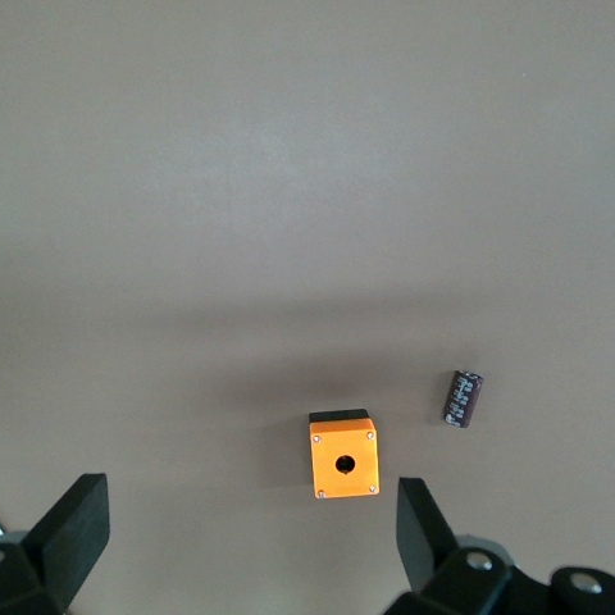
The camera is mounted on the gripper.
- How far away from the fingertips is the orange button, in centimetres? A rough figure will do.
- Around 40cm to the orange button.
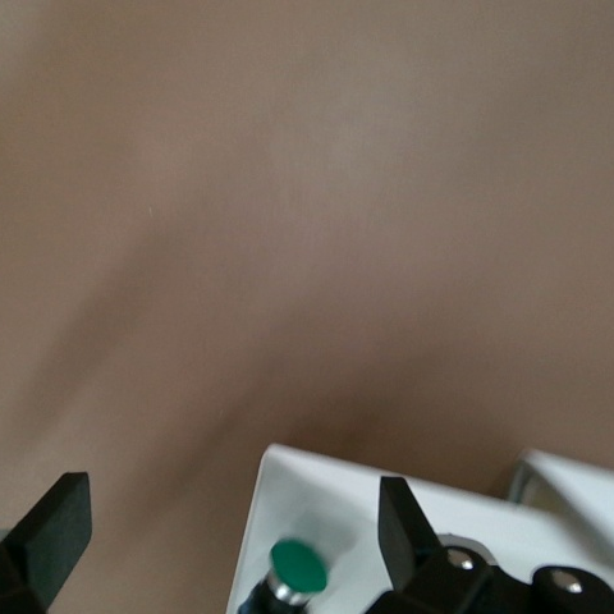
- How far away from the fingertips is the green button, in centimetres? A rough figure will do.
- Around 16cm to the green button.
